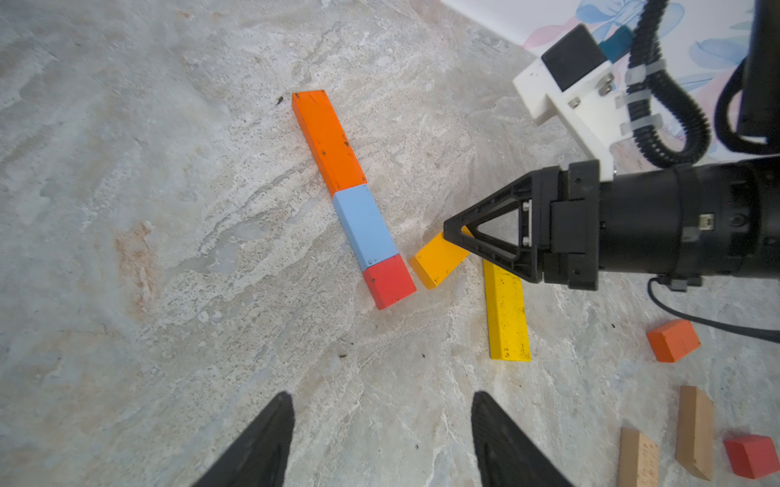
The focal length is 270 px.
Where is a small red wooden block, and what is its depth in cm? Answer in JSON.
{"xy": [388, 279], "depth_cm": 20.1}
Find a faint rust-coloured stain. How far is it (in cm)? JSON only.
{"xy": [139, 272], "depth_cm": 16.4}
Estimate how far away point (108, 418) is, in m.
0.14
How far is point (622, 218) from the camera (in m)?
0.15
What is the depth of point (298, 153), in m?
0.22
